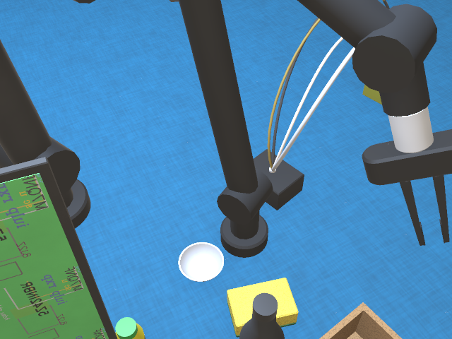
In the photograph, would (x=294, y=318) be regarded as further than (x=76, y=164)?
No

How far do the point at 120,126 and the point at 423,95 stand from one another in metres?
0.77

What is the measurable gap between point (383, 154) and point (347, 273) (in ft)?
1.15

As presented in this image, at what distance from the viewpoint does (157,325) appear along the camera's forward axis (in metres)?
0.83

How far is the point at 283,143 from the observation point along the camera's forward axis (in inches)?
36.93

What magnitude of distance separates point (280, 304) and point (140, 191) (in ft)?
1.25

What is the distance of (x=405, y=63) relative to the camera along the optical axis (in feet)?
1.66

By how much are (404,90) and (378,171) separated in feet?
0.37

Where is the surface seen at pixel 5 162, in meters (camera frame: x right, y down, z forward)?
(-0.380, -0.012, 0.865)

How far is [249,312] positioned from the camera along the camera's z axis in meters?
0.80

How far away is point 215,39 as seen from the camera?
64.2 cm

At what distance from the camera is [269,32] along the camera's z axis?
1.43m

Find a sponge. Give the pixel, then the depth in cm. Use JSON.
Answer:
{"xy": [246, 296], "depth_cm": 81.7}

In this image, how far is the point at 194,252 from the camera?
2.989 feet

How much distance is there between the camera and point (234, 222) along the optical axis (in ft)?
2.80

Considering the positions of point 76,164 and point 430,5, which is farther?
point 430,5

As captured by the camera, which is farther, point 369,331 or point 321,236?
point 321,236

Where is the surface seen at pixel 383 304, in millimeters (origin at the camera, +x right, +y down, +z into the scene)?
(267, 229, 849)
